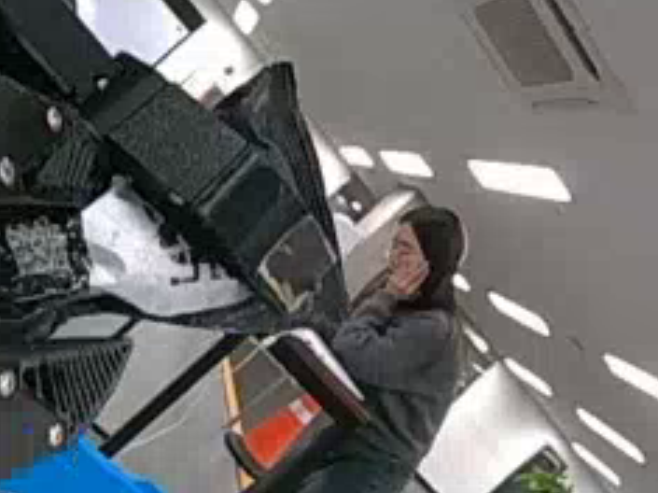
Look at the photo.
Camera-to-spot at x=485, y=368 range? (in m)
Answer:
It's roughly 7.34 m from the lens.
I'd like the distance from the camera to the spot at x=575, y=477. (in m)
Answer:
Estimated at 6.86 m.
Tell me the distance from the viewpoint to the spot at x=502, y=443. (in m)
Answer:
Looks like 7.01 m.
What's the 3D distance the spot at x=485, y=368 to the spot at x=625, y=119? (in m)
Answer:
roughly 4.83 m
